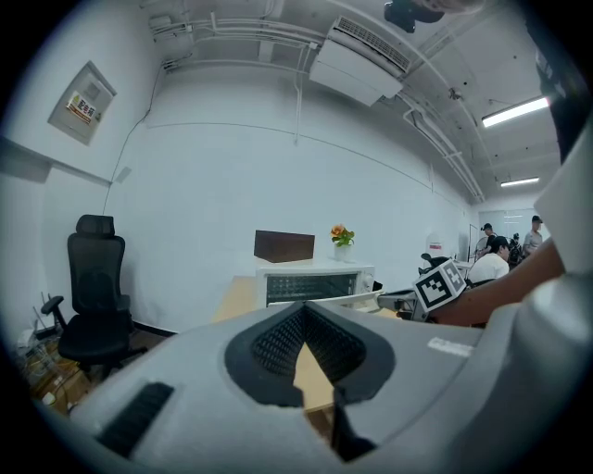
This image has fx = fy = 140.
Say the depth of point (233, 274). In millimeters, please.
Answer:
approximately 1102 millimeters
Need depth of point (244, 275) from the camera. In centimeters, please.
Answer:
approximately 112.6 centimeters
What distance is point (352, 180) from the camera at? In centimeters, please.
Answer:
approximately 141.5 centimeters
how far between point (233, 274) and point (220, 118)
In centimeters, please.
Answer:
approximately 153.2 centimeters
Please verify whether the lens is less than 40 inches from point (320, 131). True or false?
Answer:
false
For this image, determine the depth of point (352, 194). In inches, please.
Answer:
approximately 55.5 inches
